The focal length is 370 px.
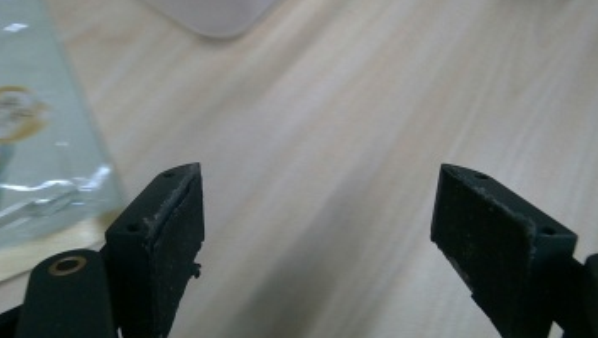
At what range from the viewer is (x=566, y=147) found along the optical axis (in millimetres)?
178

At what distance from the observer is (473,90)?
0.186 meters

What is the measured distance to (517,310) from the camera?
0.238 feet

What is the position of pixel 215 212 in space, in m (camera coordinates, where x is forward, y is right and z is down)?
(0.147, -0.034, 0.017)

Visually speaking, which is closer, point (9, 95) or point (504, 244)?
point (504, 244)

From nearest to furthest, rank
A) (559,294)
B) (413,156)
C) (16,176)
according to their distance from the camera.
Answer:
(559,294) < (16,176) < (413,156)

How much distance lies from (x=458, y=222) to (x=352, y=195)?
0.222 feet

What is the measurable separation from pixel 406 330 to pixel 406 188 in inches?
2.24

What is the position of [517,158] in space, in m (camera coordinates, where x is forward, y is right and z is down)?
(0.173, 0.102, -0.005)

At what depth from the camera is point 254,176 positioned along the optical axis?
0.509 feet

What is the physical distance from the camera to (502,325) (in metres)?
0.076

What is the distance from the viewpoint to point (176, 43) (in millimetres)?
177

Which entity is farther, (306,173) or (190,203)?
(306,173)

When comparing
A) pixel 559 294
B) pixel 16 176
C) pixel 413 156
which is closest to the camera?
pixel 559 294

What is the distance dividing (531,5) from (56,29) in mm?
256

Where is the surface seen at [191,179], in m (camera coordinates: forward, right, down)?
(0.091, -0.027, 0.003)

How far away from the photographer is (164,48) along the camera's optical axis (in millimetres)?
175

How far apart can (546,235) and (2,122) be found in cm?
18.2

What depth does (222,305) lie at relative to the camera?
5.29 inches

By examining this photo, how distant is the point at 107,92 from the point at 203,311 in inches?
4.15

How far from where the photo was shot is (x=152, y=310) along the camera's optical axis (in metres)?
0.069

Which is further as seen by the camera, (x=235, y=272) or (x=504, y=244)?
(x=235, y=272)

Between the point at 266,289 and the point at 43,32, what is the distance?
158 millimetres
